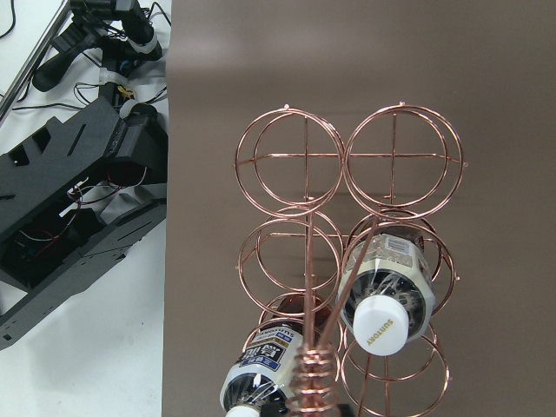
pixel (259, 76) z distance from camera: 49.5 cm
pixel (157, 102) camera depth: 62.7 cm
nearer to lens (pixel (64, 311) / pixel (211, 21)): Pixel (211, 21)
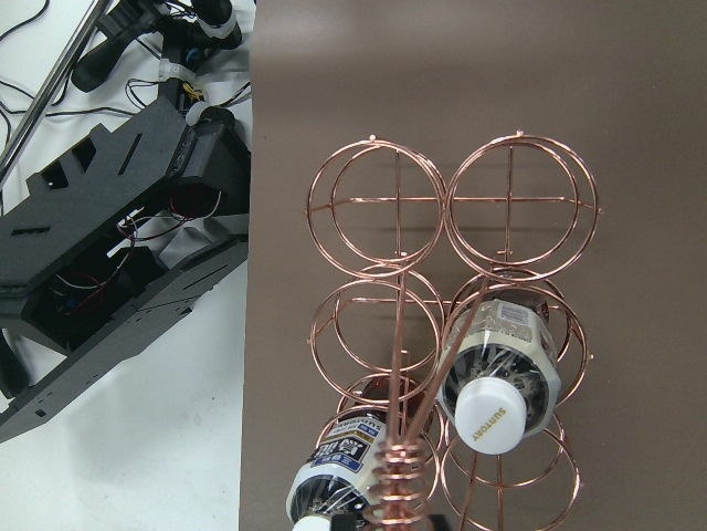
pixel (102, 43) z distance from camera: 61.0 cm
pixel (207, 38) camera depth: 56.6 cm
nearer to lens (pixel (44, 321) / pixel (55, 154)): Pixel (44, 321)
